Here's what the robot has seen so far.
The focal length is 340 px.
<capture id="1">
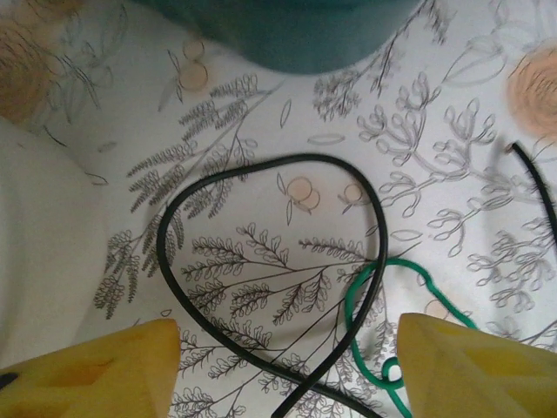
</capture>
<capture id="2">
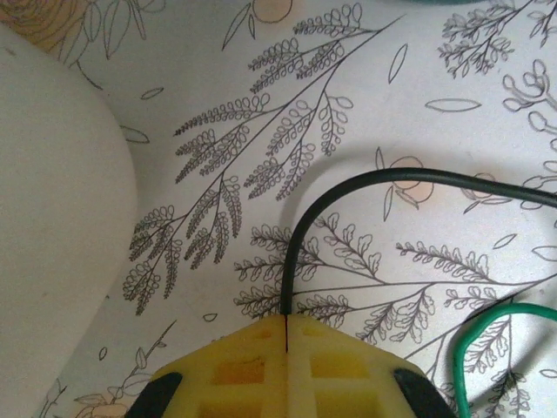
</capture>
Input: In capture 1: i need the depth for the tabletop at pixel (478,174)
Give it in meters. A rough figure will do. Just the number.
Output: 0.13
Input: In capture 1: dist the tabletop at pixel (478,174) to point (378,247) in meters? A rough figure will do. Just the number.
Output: 0.05
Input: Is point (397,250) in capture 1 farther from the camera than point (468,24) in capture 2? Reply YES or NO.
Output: YES
